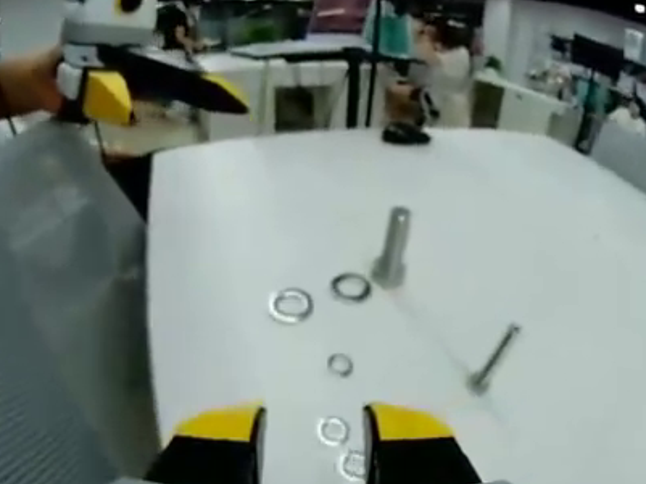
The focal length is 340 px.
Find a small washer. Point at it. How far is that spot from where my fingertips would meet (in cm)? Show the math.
Where the fingertips would meet: at (312, 412), depth ≈ 12.5 cm
Small washer: at (350, 286), depth ≈ 28.9 cm
Ahead = object depth - fingertip depth = 28.9 - 12.5 = 16.4 cm
Right of the fingertips ≈ 3.7 cm
Down from the fingertips ≈ -3.6 cm
Total distance = √(ahead² + right² + down²) = √(16.4² + 3.7² + (-3.6)²) = 17.2 cm
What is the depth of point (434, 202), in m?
0.425
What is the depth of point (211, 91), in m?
0.244
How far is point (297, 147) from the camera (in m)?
0.577
